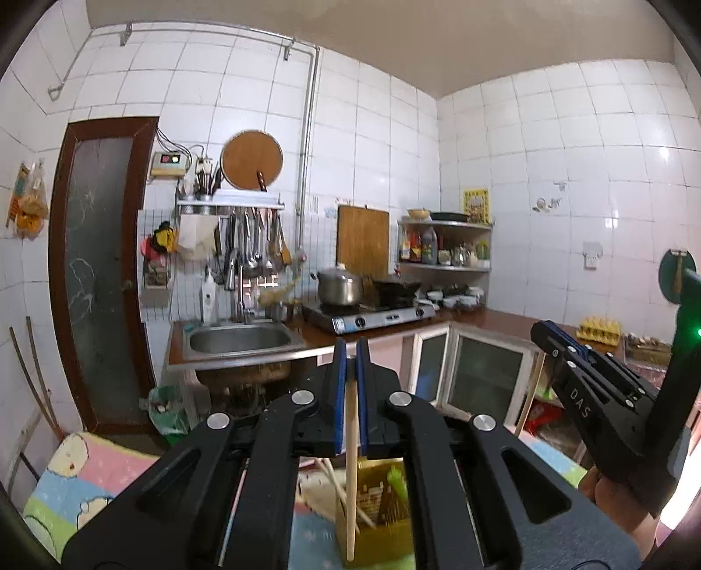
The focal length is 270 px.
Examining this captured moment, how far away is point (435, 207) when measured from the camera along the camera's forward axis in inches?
89.11

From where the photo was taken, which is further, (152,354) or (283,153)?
(283,153)

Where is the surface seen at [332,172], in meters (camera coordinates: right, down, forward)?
(-0.119, -0.689, 1.666)

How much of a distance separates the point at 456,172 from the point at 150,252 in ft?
7.601

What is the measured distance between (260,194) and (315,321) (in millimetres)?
754

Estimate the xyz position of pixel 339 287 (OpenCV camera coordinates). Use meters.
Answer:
(-0.055, 0.040, 1.334)

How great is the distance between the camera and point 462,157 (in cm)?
203.7

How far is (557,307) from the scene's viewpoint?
145.4 centimetres

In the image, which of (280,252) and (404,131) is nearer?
(280,252)

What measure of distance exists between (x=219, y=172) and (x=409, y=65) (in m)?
1.708

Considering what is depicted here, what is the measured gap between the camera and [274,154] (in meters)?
1.416

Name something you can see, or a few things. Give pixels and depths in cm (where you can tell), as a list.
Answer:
- yellow basket (381, 504): 27.7 cm
- wooden chopstick (351, 461)
- sink (239, 340): 108.9 cm
- patterned mat (79, 478)

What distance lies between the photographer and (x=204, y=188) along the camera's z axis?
1.192 m

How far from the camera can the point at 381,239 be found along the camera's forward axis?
1914 mm

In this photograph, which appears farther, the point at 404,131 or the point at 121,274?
the point at 404,131

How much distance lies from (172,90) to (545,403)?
2800 mm

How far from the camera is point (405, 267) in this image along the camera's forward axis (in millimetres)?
2017

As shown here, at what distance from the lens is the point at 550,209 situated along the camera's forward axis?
145.4cm
